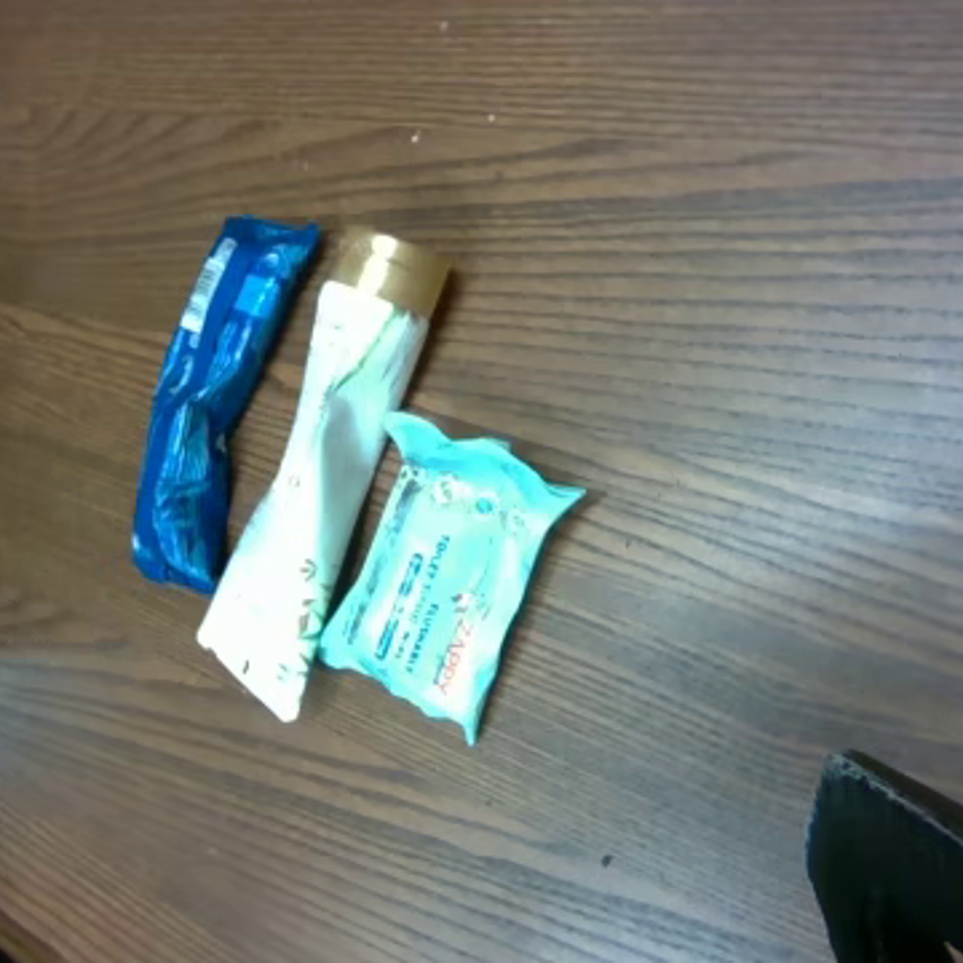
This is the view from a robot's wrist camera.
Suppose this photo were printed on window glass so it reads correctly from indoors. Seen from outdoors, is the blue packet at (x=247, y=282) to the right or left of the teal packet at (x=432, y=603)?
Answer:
Right
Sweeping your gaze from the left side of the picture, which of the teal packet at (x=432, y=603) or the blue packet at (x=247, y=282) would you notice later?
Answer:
The teal packet
